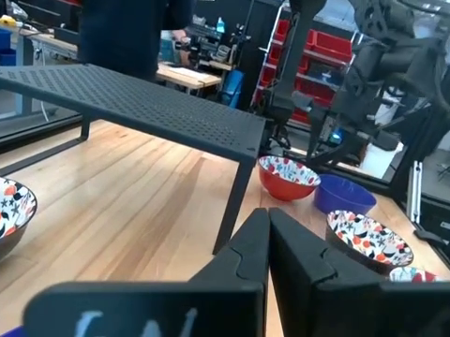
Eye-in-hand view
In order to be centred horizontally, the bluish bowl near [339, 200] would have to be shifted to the left.
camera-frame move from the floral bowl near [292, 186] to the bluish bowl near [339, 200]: 87 millimetres right, 26 millimetres down and 8 millimetres forward
